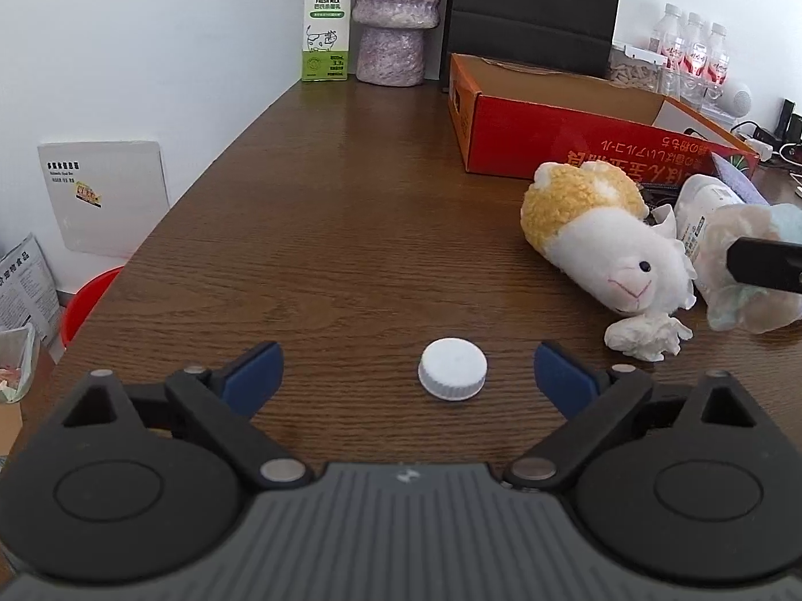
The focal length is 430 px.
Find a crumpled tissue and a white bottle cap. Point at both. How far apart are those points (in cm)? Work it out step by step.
Crumpled tissue: at (649, 338), depth: about 18.2 cm
White bottle cap: at (452, 369), depth: about 17.7 cm
Gap across the image: about 9.9 cm
Depth gap = 18.2 - 17.7 = 0.5 cm
Straight-line distance = sqrt(gap across the image^2 + depth gap^2) = sqrt(9.9^2 + 0.5^2) = 9.9 cm
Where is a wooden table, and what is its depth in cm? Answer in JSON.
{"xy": [327, 229], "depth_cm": 27.9}
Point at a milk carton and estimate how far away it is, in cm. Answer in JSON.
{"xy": [326, 11], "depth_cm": 57.0}
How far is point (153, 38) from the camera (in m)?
0.663
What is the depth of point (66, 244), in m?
0.936
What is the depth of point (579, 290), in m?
0.244
